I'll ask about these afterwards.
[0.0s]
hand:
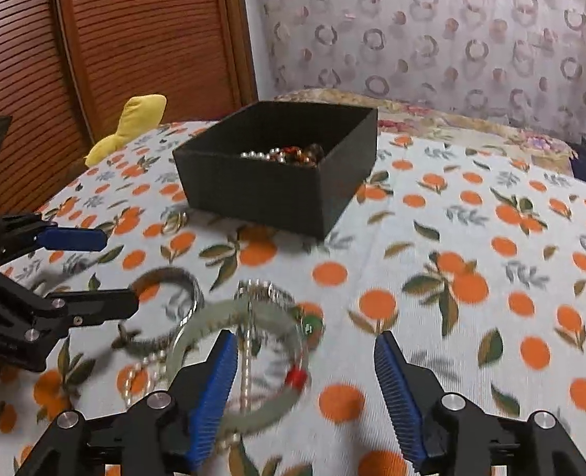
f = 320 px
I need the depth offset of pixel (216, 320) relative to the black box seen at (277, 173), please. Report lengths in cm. About -3.0cm
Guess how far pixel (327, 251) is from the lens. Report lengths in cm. About 21.3cm
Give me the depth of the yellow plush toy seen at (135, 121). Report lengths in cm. About 60.6cm
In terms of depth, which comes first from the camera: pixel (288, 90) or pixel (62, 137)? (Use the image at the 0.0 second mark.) Pixel (62, 137)
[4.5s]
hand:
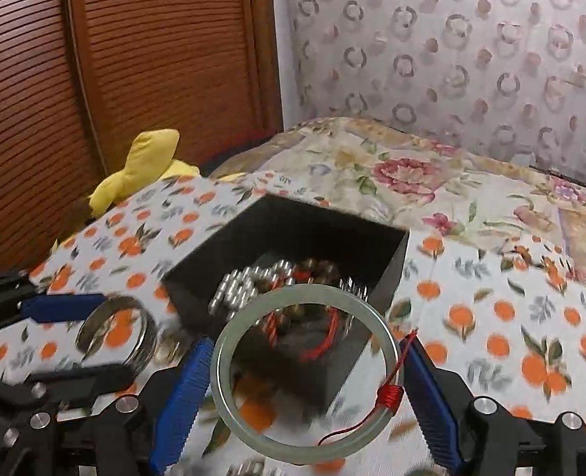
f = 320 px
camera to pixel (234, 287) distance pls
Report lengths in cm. About 24.8cm
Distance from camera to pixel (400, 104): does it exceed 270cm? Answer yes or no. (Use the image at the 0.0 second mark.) No
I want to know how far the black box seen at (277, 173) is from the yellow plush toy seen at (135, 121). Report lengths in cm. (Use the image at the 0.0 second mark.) About 56.4cm
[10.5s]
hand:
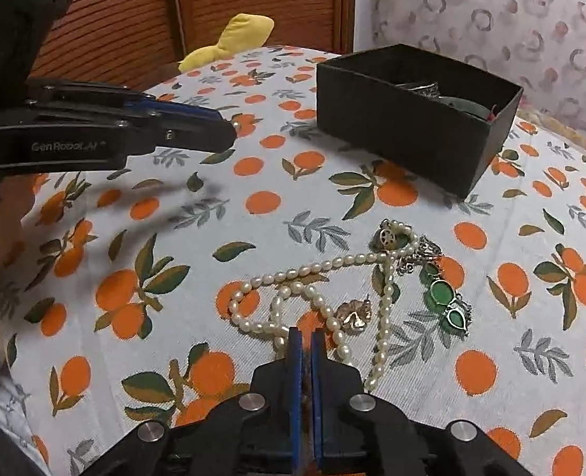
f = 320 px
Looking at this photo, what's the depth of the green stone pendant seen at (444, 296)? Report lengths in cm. About 14.0cm
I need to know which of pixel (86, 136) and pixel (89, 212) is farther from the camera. Pixel (89, 212)
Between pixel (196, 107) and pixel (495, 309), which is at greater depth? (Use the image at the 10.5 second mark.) Pixel (196, 107)
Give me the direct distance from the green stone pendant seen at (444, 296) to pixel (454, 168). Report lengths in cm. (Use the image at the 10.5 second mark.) About 8.6cm
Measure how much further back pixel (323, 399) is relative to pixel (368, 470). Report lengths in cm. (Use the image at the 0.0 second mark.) About 3.0cm
